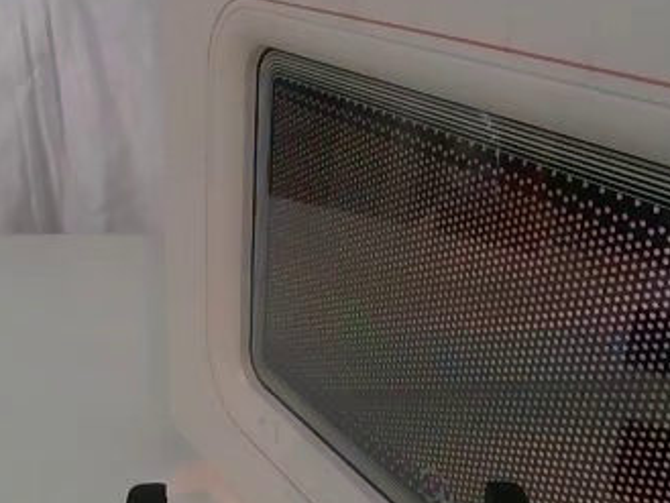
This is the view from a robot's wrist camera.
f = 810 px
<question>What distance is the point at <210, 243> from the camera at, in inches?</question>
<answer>Close to 12.1 inches.</answer>
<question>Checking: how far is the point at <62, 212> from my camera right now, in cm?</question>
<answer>About 67.4 centimetres.</answer>
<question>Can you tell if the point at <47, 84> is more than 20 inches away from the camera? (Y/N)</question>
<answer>Y</answer>
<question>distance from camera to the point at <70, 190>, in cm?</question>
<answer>I'd say 66.7 centimetres.</answer>
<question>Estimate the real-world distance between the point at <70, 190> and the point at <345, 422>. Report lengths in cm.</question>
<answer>About 47.0 centimetres apart.</answer>
